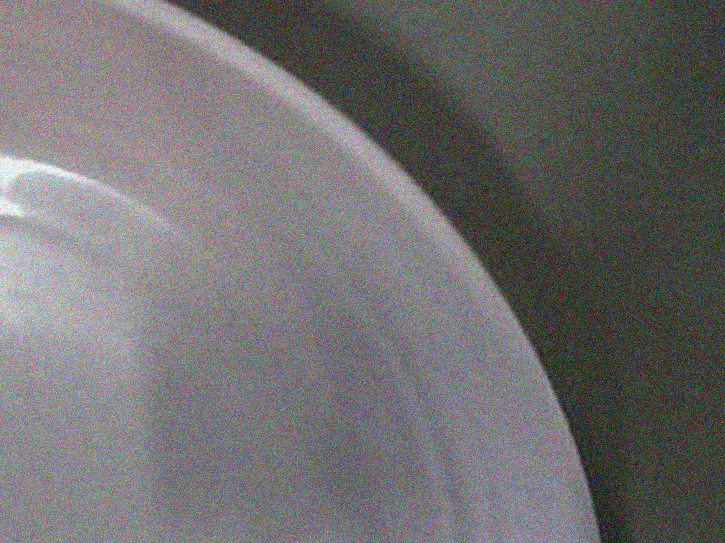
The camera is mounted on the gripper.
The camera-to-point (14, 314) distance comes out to 177 mm.
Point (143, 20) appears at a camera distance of 157 mm.
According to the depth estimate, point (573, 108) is 169 mm from the camera.
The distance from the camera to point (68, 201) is 172 mm.
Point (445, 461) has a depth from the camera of 180 mm.
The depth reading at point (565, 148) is 170 mm.
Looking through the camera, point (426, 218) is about 167 mm away.
